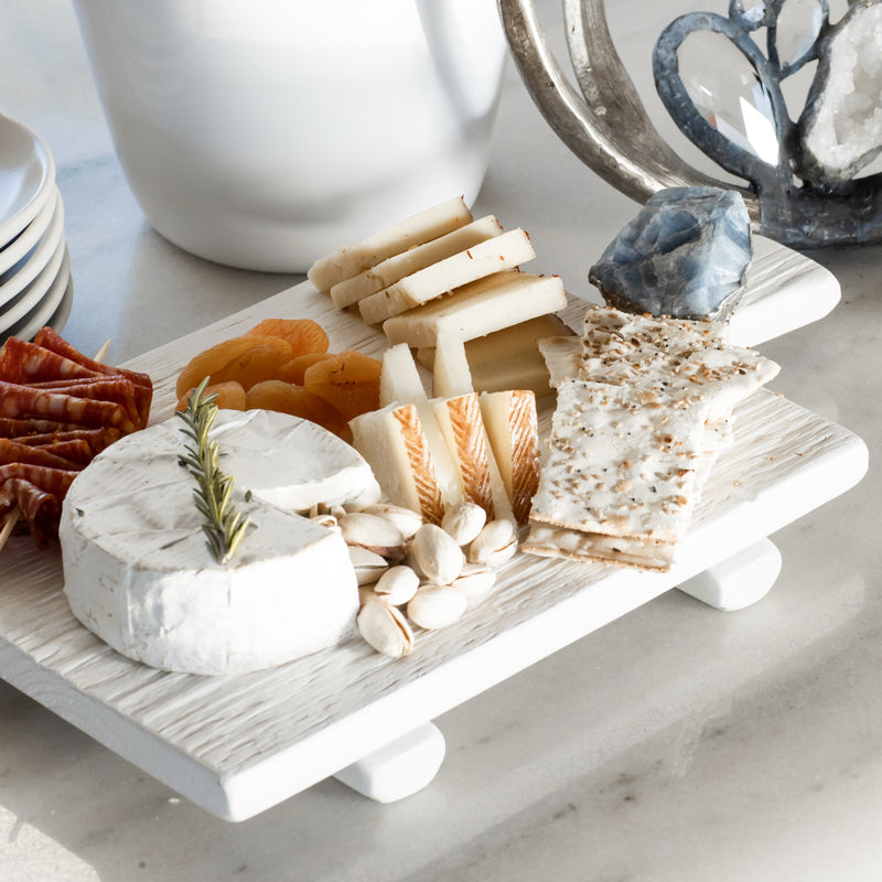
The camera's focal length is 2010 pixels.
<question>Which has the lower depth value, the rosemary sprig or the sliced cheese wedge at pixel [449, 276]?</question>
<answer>rosemary sprig</answer>
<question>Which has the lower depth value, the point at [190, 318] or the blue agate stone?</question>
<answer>blue agate stone</answer>
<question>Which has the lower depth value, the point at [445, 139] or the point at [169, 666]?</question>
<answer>point at [169, 666]</answer>
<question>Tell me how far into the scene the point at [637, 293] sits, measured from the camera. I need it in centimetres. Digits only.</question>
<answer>84.3</answer>
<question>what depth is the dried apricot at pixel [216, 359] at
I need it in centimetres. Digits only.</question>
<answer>82.2</answer>
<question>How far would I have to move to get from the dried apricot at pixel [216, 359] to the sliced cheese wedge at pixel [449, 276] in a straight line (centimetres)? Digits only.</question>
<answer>10.5</answer>
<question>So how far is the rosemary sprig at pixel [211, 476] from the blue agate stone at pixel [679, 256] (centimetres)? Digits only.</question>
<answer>24.5</answer>
